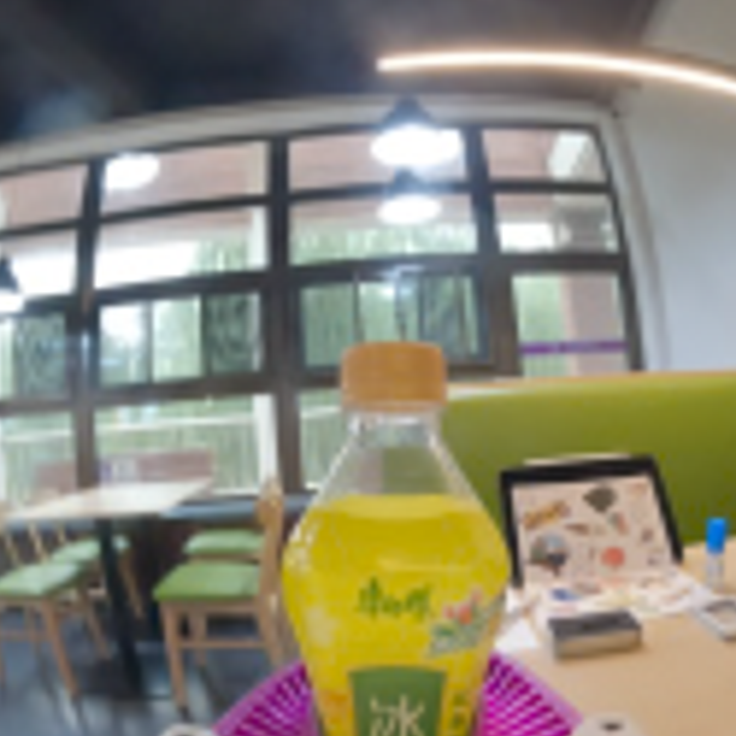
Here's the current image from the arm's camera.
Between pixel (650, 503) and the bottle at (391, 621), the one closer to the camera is the bottle at (391, 621).
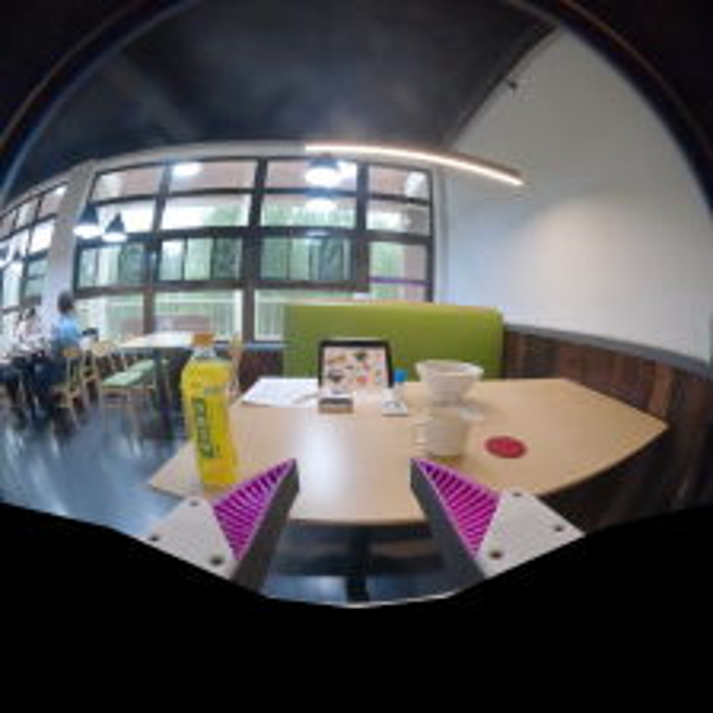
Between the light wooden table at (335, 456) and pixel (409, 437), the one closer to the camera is the light wooden table at (335, 456).
